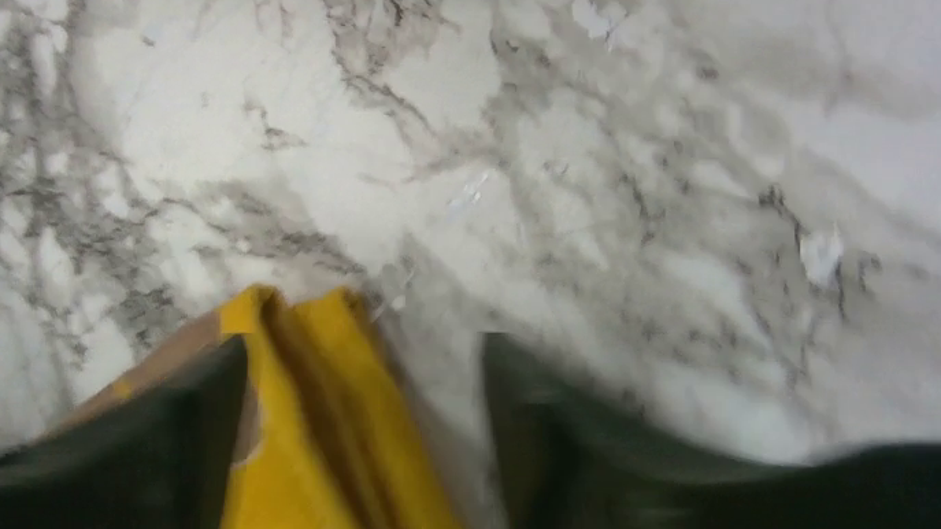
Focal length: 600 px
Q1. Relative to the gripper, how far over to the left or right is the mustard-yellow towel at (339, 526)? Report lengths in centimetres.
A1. I'd say 0.8 cm left.

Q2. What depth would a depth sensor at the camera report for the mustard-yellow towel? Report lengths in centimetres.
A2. I'd say 15.7 cm.

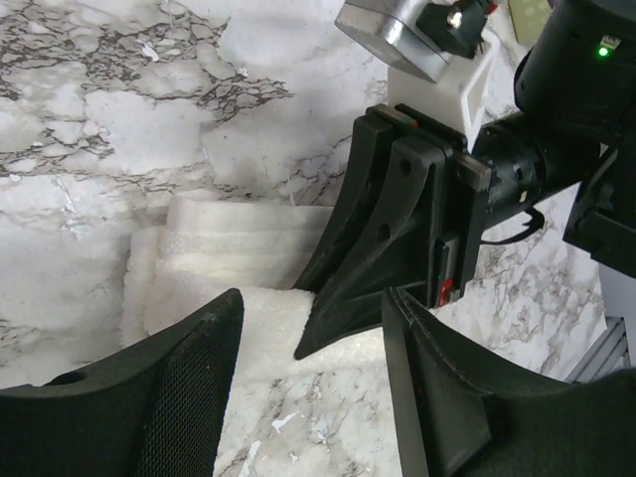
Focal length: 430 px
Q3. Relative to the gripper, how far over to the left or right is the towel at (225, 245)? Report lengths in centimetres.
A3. I'd say 4.9 cm left.

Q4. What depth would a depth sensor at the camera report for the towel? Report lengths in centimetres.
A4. I'd say 22.8 cm.

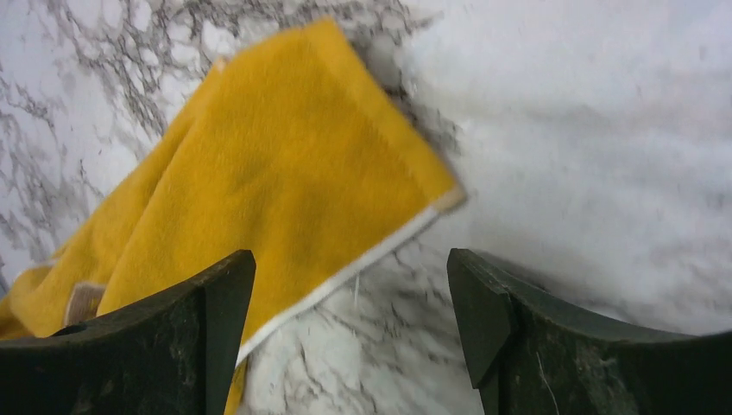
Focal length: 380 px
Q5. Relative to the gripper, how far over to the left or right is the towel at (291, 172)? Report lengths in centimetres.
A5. I'd say 3.0 cm left.

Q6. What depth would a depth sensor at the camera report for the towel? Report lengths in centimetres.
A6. I'd say 18.1 cm.

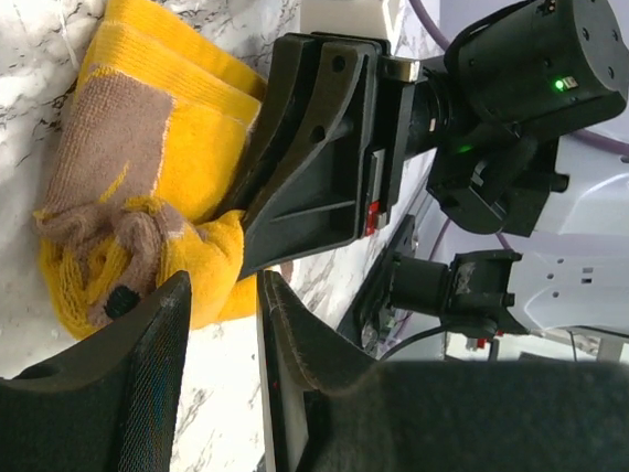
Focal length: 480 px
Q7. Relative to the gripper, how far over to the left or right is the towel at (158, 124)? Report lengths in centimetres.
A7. I'd say 2.7 cm left.

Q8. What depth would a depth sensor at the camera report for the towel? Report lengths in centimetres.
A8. I'd say 19.2 cm.

